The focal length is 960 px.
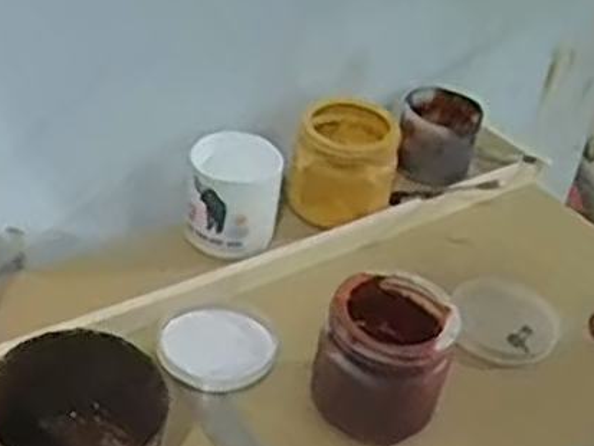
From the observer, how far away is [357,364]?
15.23 inches

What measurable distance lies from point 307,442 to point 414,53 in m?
0.320

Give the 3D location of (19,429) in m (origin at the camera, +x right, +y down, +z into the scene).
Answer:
(-0.111, 0.082, 0.378)

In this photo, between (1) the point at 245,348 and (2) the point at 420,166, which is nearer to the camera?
(1) the point at 245,348

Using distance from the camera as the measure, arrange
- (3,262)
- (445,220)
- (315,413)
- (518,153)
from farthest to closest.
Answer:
(518,153) → (445,220) → (3,262) → (315,413)

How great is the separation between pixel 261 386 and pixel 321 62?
0.801 feet

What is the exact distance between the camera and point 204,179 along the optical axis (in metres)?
0.469

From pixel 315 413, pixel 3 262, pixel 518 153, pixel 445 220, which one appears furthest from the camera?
pixel 518 153

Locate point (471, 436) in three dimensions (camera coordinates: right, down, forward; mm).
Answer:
(78, 96, 429)

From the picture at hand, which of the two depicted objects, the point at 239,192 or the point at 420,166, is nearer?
the point at 239,192

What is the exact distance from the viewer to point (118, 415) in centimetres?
39.0

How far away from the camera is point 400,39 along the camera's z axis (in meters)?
0.626

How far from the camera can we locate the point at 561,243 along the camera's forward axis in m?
0.549

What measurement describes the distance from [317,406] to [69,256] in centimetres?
15.7

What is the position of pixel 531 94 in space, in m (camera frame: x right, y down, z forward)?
(0.167, -0.091, 0.692)

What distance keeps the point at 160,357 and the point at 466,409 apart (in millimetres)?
141

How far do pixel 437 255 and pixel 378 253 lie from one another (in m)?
0.034

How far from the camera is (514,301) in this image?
19.20 inches

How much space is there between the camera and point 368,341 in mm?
380

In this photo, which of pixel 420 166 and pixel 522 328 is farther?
pixel 420 166

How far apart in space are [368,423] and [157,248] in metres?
0.158

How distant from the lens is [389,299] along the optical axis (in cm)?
41.8

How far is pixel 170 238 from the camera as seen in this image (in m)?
0.500
